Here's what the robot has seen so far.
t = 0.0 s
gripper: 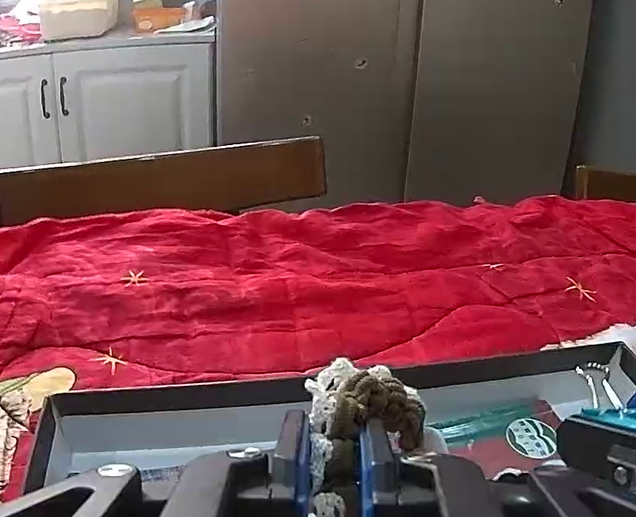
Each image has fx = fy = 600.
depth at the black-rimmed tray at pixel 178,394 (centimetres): 27.7
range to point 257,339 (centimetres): 37.6
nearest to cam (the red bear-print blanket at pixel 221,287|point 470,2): red bear-print blanket at pixel 221,287
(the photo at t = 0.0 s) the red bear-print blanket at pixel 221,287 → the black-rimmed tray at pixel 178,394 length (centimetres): 14.8
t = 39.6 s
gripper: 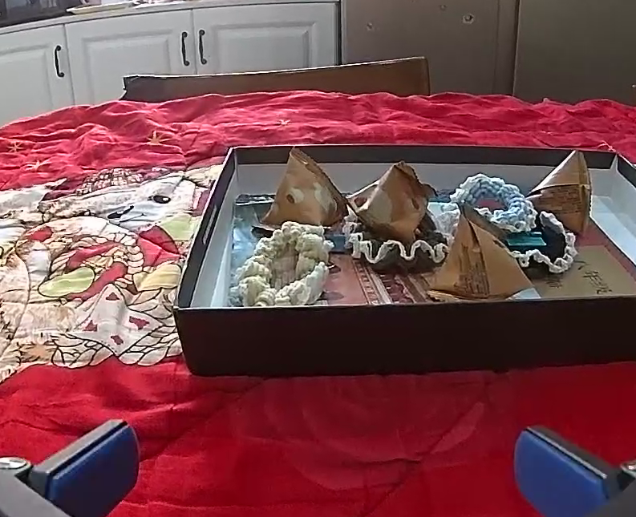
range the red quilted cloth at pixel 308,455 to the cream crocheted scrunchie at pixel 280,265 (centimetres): 13.2
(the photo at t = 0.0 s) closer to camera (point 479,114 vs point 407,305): point 407,305
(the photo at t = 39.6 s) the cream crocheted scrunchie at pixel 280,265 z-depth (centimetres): 34.9
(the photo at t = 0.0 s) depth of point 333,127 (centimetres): 136.1
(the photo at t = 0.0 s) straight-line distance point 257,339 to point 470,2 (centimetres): 117.7
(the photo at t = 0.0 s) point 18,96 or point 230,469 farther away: point 18,96
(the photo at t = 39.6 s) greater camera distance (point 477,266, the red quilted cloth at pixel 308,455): point 477,266
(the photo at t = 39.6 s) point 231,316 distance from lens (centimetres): 27.0
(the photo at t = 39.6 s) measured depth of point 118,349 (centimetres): 30.3
